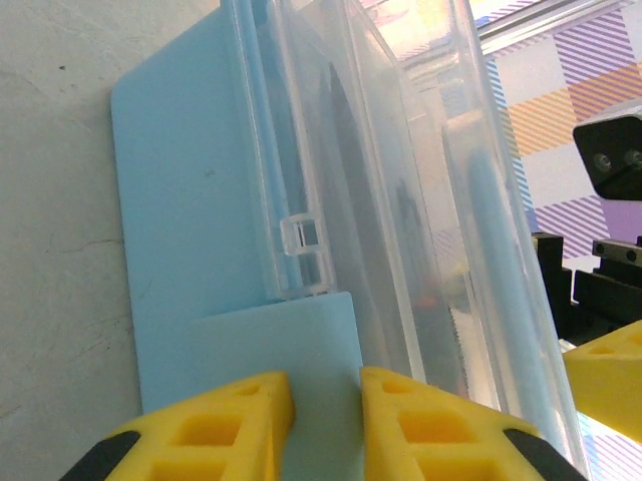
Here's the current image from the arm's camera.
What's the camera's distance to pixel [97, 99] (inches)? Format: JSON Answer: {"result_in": 5.8}
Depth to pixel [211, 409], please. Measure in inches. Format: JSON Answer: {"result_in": 2.8}
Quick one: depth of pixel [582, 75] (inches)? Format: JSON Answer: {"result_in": 24.2}
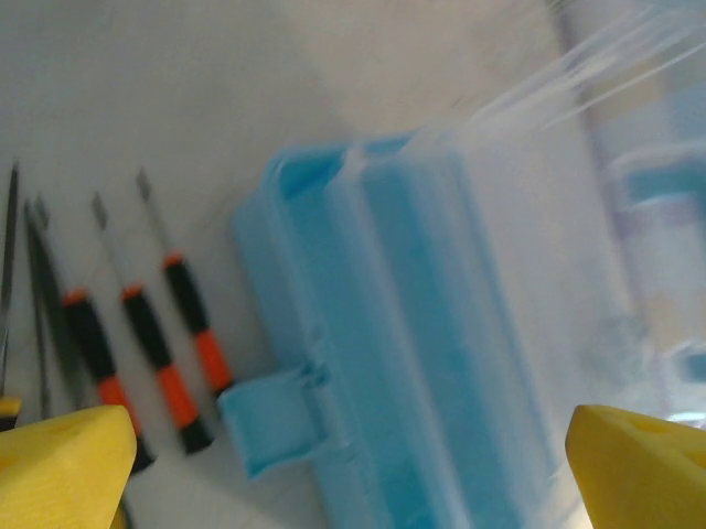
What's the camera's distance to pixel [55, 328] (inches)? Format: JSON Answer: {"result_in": 8.2}
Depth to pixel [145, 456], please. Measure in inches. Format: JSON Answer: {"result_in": 8.5}
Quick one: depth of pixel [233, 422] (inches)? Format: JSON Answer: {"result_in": 8.9}
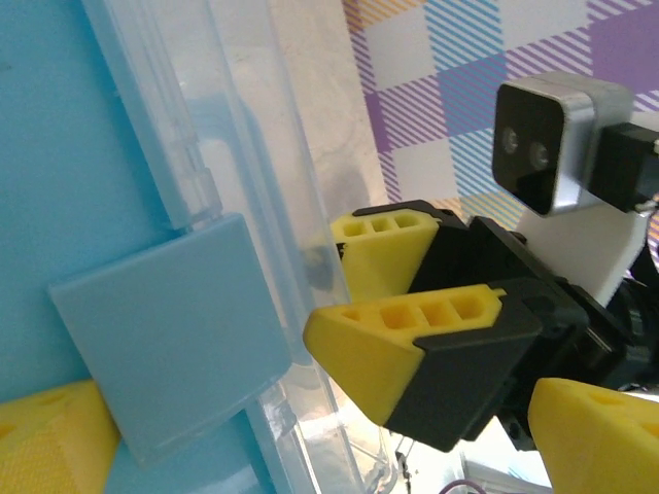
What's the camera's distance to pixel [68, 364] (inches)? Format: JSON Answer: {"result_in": 3.4}
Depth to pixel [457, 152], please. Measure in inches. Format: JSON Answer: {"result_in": 22.5}
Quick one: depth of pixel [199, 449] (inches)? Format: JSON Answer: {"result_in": 4.3}
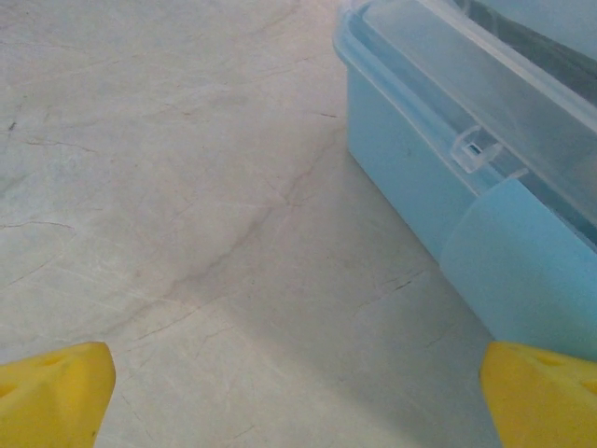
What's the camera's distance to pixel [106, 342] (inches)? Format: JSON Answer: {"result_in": 6.5}
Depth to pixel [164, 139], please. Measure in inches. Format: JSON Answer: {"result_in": 8.9}
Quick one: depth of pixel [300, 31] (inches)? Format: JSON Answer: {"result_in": 10.8}
